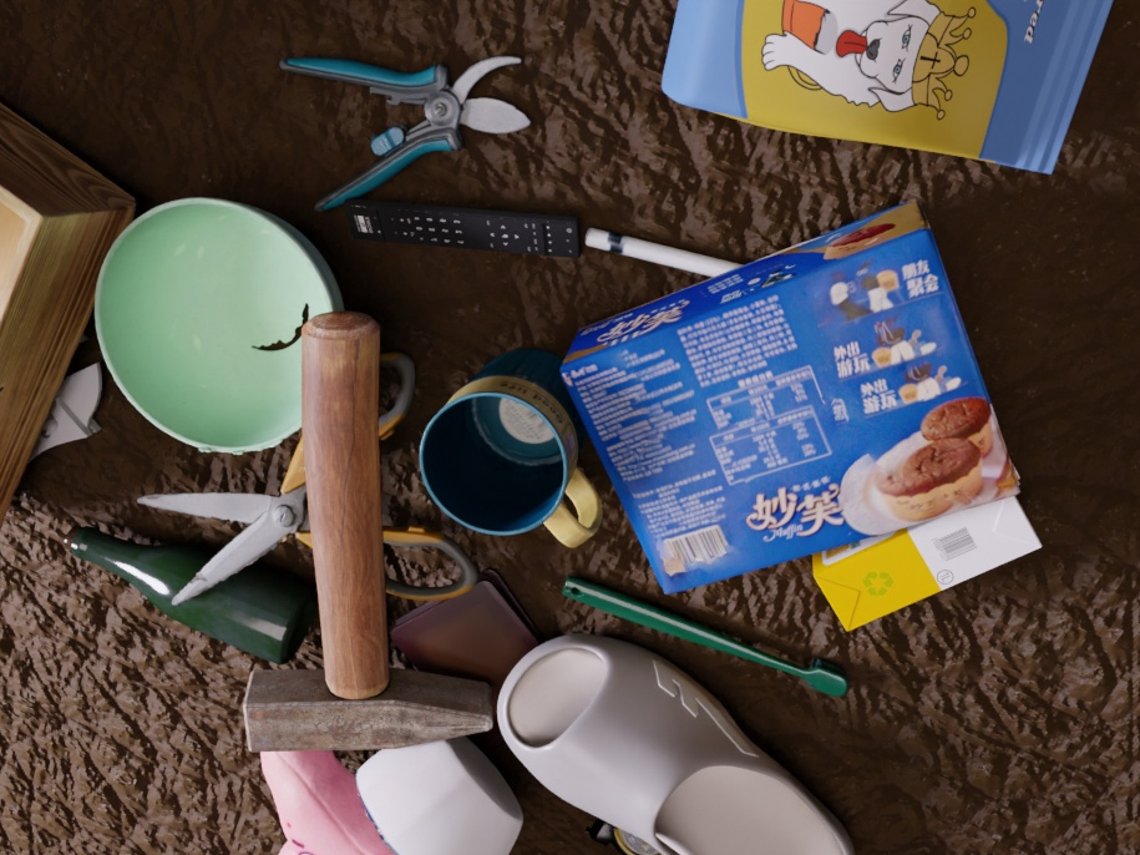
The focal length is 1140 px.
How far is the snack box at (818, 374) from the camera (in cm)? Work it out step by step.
Edges: (604, 469), (969, 339)
Physical span parallel to the image plane ≈ 21.6 cm
Apparent span = √((969 - 604)² + (469 - 339)²) = 387 px
Depth = focal length · physical span / apparent span = 1140 · 21.6 / 387 = 63.6 cm
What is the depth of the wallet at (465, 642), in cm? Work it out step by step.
Edges: (407, 663), (514, 597)
Physical span parallel to the image plane ≈ 8.5 cm
Apparent span = √((514 - 407)² + (663 - 597)²) = 126 px
Depth = focal length · physical span / apparent span = 1140 · 8.5 / 126 = 76.9 cm
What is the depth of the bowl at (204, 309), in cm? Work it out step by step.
Edges: (219, 199), (219, 453)
Physical span parallel to the image plane ≈ 15.3 cm
Apparent span = 453 - 199 = 254 px
Depth = focal length · physical span / apparent span = 1140 · 15.3 / 254 = 68.7 cm
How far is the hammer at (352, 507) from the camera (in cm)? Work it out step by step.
Edges: (358, 312), (369, 751)
Physical span parallel to the image plane ≈ 26.3 cm
Apparent span = √((369 - 358)² + (751 - 312)²) = 439 px
Depth = focal length · physical span / apparent span = 1140 · 26.3 / 439 = 68.3 cm
